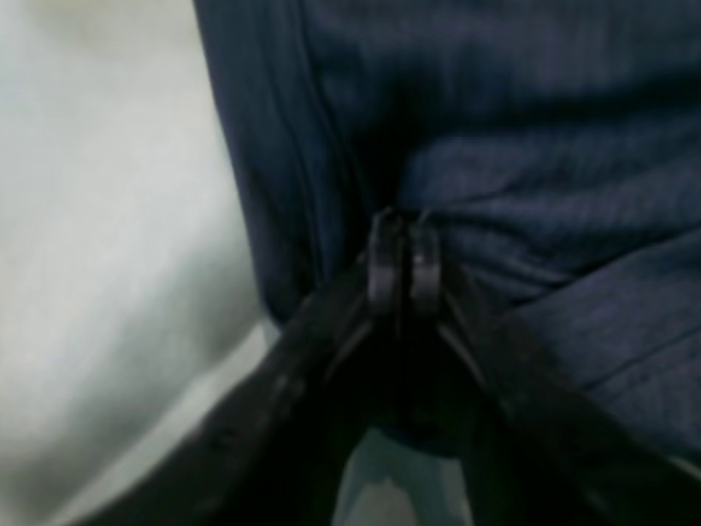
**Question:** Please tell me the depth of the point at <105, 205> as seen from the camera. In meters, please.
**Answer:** Maybe 0.120 m.

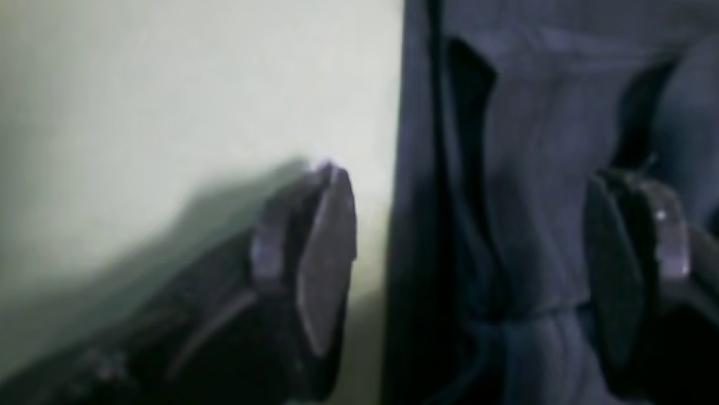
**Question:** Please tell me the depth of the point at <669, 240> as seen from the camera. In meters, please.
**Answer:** Maybe 0.068 m.

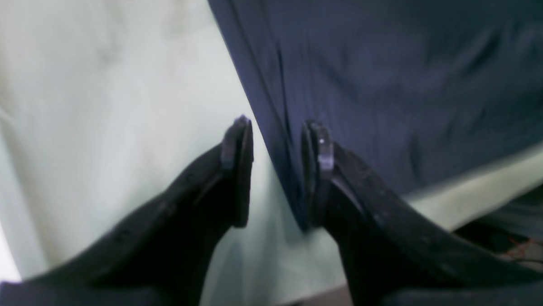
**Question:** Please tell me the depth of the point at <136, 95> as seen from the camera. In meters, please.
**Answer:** Maybe 0.203 m.

